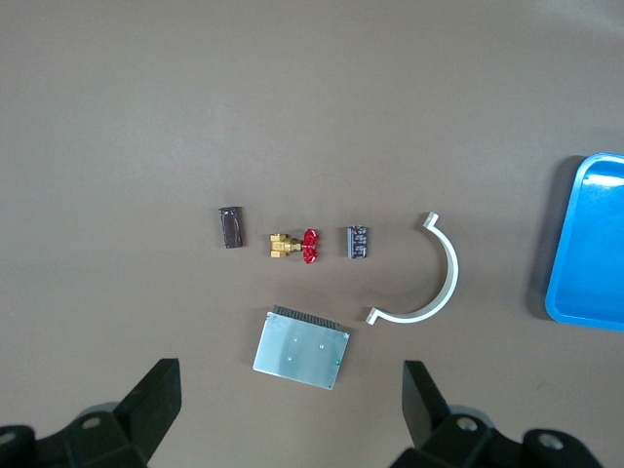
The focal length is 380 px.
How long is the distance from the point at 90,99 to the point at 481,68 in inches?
23.15

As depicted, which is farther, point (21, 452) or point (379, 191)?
point (379, 191)

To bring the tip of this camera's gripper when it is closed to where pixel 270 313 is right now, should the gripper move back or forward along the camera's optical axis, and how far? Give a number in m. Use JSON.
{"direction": "forward", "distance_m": 0.411}

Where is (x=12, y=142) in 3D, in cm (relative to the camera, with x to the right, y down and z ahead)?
(-46.1, -14.5, 57.0)

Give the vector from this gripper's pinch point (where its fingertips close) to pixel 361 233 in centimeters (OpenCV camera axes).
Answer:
(7.9, -6.9, 40.3)

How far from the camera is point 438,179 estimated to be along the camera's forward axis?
0.583 m

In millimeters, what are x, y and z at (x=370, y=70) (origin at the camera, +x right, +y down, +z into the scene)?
(83, -249, 560)

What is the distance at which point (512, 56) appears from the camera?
1.831ft

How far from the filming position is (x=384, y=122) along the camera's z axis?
1.872 ft

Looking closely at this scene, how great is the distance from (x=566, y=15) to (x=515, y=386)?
0.584 m

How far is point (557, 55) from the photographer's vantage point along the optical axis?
55.8 cm

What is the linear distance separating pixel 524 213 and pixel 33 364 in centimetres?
83.3

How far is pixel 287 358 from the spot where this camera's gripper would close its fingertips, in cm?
43.9

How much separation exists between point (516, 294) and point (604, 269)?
14.4cm

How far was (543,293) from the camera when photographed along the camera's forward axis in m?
0.609

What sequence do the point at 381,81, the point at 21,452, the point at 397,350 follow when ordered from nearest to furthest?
1. the point at 21,452
2. the point at 381,81
3. the point at 397,350

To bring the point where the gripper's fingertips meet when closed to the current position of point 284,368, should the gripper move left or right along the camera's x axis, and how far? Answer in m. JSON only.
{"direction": "left", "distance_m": 0.038}

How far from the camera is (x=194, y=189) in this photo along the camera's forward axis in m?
0.584

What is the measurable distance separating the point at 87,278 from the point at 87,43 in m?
0.356

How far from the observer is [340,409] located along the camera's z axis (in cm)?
63.5

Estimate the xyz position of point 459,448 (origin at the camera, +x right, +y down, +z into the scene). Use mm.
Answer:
(37, 53, 95)

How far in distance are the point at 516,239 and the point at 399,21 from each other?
37.7 cm

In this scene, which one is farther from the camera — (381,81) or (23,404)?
(23,404)

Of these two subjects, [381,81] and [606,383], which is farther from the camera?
[606,383]

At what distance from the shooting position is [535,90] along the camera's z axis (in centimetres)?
56.5

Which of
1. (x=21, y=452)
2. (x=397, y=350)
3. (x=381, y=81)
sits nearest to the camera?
(x=21, y=452)

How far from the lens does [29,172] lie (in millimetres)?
577
